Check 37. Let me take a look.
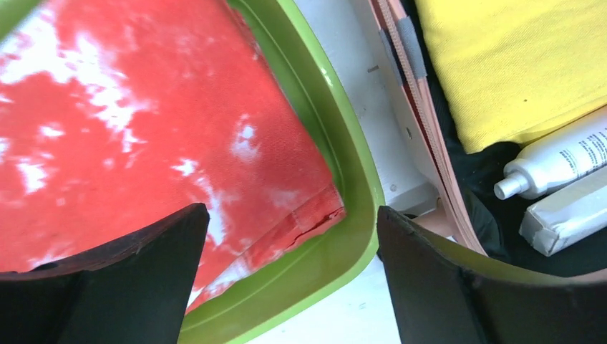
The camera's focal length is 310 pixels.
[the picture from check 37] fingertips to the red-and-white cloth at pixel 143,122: 13.0 cm
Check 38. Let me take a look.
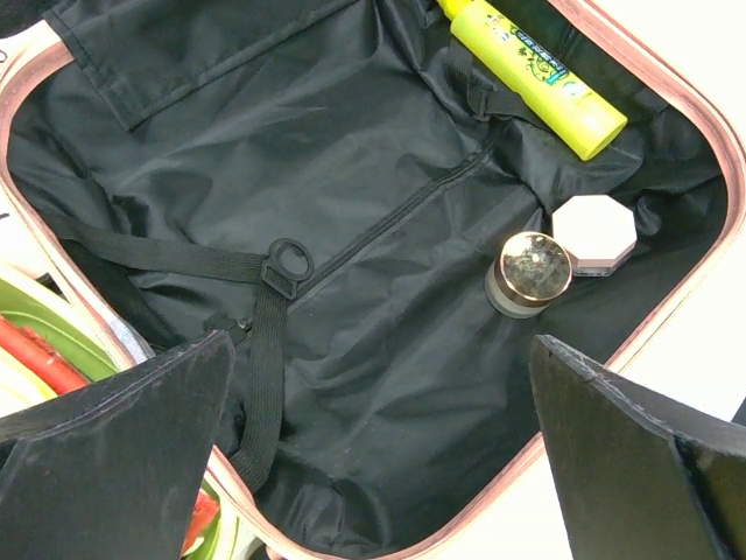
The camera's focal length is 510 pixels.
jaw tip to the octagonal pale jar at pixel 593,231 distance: 31.2 cm
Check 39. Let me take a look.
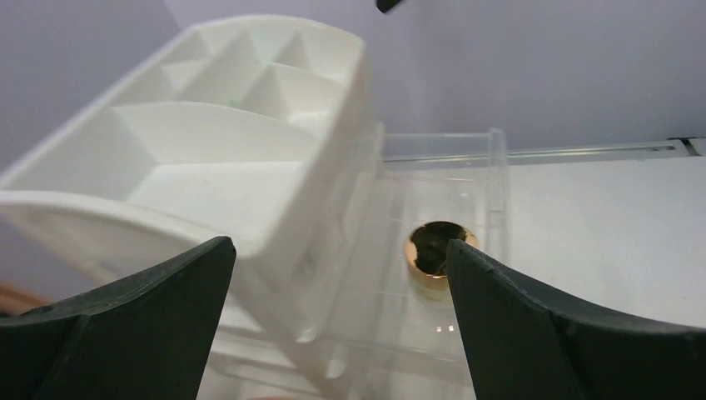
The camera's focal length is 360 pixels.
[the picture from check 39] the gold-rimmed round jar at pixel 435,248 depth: 27.4 cm
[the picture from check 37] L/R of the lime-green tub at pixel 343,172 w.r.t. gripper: right
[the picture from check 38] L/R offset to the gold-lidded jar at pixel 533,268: right: 10.5 cm
